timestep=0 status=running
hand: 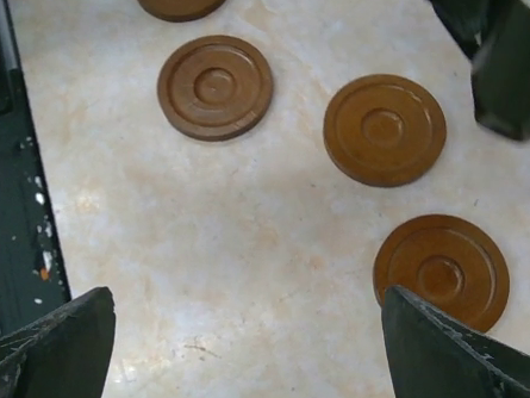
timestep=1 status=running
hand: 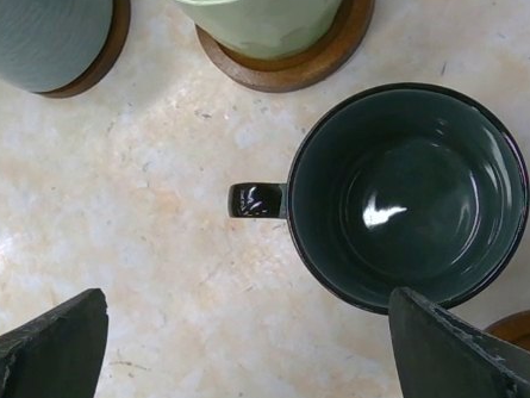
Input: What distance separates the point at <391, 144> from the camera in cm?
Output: Looks like 26.9 centimetres.
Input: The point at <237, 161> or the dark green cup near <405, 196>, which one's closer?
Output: The nearer one is the dark green cup near <405, 196>.
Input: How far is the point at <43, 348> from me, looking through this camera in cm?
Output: About 10.0 centimetres from the camera.
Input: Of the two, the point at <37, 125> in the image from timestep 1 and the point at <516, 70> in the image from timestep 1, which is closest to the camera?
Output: The point at <516, 70> in the image from timestep 1 sits closer.
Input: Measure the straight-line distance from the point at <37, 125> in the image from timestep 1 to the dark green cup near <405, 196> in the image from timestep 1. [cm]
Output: The distance is about 26.2 centimetres.
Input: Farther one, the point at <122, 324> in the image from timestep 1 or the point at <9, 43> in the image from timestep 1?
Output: the point at <122, 324> in the image from timestep 1
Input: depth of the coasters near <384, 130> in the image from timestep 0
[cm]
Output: Roughly 47.2 centimetres.
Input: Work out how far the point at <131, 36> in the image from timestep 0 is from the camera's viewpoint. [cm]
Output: Close to 52.9 centimetres.
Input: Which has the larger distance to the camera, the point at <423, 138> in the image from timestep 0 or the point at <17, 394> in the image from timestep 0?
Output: The more distant is the point at <423, 138> in the image from timestep 0.
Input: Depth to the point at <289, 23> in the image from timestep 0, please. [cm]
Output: Close to 52.5 centimetres.
